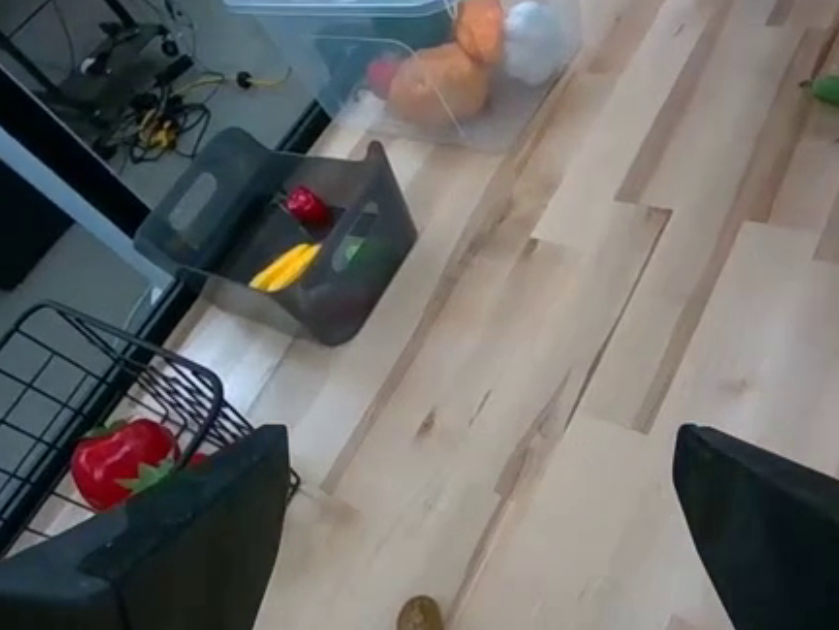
Question: Report fingertip-to-small brown fruit range. Measure in inches. Answer in a sentence.
Answer: From the fingertips, the distance to the small brown fruit comes to 9.8 inches.

